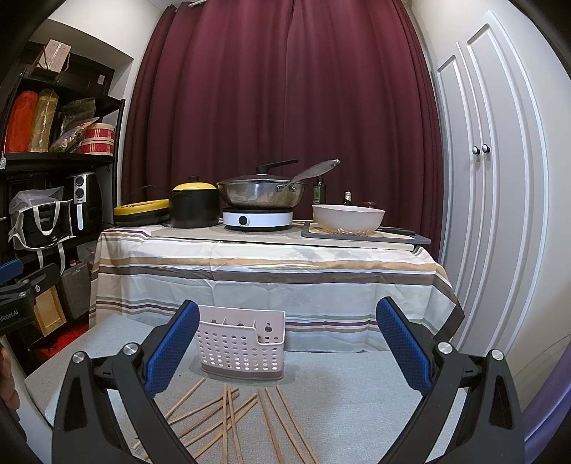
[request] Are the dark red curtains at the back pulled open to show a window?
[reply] No, they are closed.
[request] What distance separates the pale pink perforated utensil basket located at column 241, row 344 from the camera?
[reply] 38.0 cm
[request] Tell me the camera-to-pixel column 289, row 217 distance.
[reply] 76.3 cm
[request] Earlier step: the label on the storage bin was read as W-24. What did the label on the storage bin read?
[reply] The storage bin's label read W-24.
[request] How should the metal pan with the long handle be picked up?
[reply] By its handle, keeping it level.
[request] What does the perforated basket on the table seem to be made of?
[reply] Plastic.
